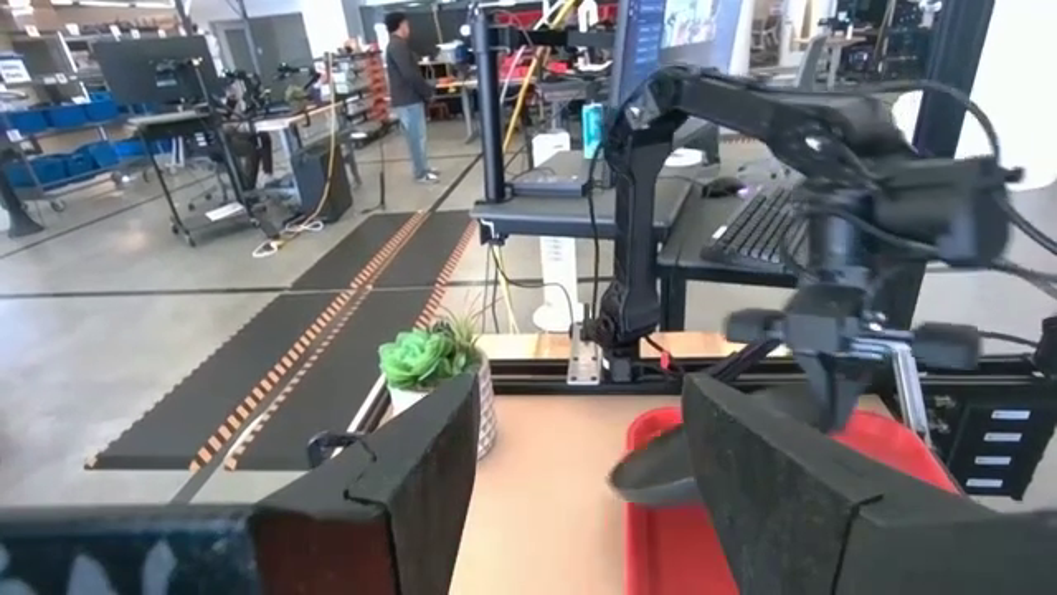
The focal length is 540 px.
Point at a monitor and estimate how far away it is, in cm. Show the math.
Position in the image: (137, 60)
Edges: (155, 38), (160, 102)
Apparent size = √((160 - 155)² + (102 - 38)²) = 64 px
Physical size ≈ 45.5 cm
Depth = focal length · physical size / apparent size = 540 · 45.5 / 64 = 383.9 cm
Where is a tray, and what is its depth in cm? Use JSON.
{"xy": [677, 562], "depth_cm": 54.4}
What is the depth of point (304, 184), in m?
4.644
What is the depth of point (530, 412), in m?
0.783
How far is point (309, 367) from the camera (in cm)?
264.4
